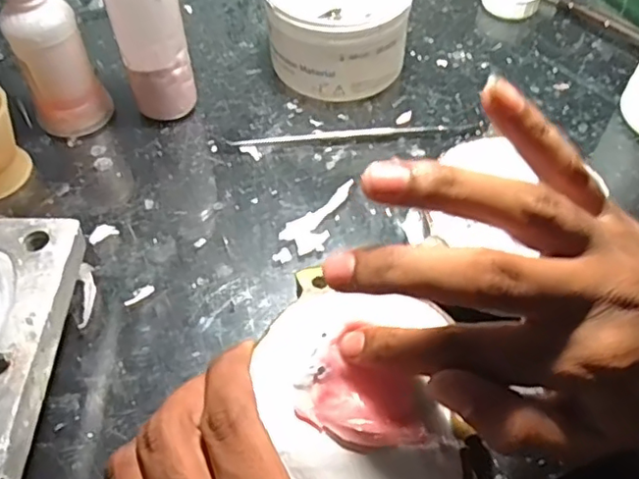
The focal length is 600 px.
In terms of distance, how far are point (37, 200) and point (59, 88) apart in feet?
0.209

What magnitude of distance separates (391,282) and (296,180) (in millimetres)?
178

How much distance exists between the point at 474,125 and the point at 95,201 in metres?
0.231

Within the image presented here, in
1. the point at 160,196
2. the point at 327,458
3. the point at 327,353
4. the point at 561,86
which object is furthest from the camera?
the point at 561,86

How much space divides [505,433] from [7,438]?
17.3 centimetres

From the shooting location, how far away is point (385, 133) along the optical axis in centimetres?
37.3

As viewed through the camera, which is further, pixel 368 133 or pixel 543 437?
pixel 368 133

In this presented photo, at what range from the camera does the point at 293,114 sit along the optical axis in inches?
15.16

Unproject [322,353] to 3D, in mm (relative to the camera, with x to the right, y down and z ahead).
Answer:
(1, 45, 237)

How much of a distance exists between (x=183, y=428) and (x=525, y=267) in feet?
0.416

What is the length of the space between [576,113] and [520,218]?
0.250 meters

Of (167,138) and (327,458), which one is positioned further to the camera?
(167,138)

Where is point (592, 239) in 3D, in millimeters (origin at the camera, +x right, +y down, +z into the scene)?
(90, 0, 192)

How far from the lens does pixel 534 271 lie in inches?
7.05

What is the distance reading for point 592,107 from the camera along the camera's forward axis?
39.3cm

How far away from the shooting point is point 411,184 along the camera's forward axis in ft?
0.597

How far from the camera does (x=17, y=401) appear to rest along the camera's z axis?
226 millimetres

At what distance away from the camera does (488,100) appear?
18.5cm

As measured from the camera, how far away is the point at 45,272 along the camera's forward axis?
26.2 centimetres

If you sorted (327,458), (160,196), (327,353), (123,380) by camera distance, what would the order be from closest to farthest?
1. (327,458)
2. (327,353)
3. (123,380)
4. (160,196)

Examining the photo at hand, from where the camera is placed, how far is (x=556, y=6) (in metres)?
0.468

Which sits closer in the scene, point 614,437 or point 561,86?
point 614,437

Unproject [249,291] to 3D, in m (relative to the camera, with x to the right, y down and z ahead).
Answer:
(-0.035, 0.026, 0.305)
